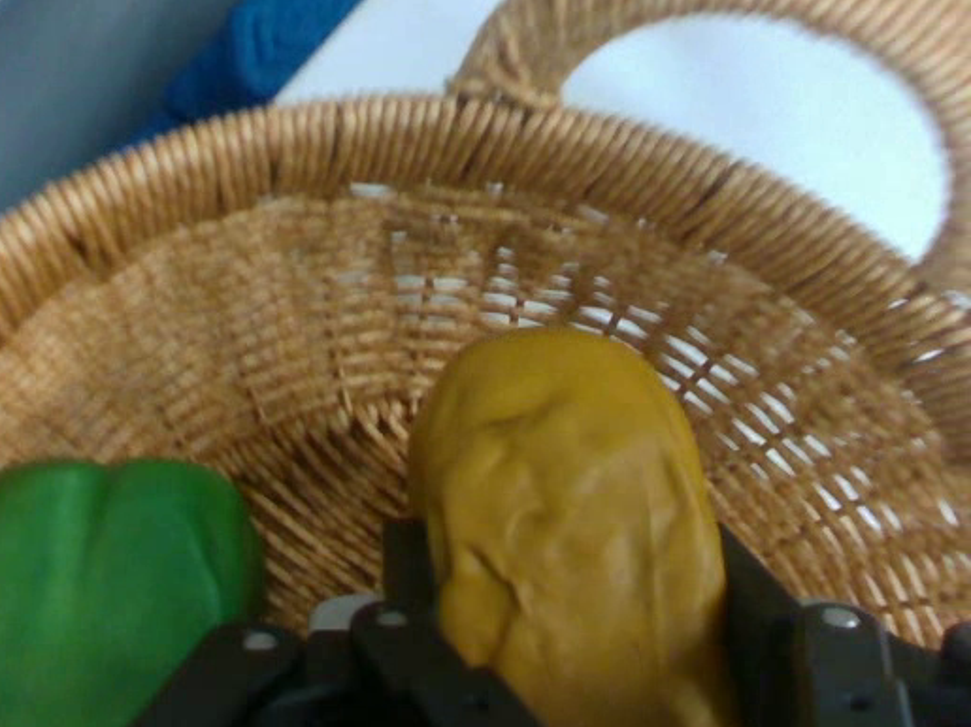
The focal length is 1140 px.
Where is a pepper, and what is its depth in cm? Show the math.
Pixel: (559, 486)
Endpoints: (432, 563), (717, 528)
Size in pixels = sqrt((717 - 432)**2 + (563 - 528)**2) = 287 px
Real size ~ 3.9 cm
Depth = focal length * real size / size in pixels = 1140 * 3.9 / 287 = 15.5 cm
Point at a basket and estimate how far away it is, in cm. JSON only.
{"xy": [244, 296], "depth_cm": 25.3}
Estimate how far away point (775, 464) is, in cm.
26.0
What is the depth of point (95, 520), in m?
0.207
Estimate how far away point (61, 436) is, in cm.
24.9
